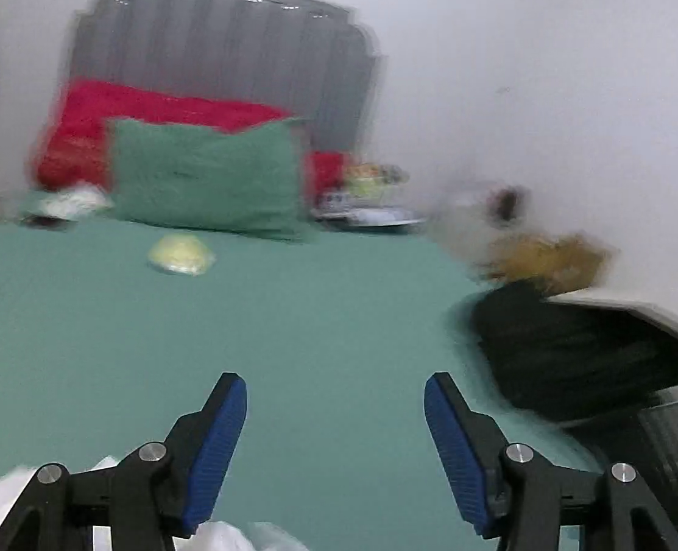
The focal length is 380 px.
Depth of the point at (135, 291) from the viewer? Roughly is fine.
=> I'd estimate 25 inches.
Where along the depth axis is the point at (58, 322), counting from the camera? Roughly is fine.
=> Estimated at 19 inches.
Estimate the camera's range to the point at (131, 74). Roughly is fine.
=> Approximately 47 inches.
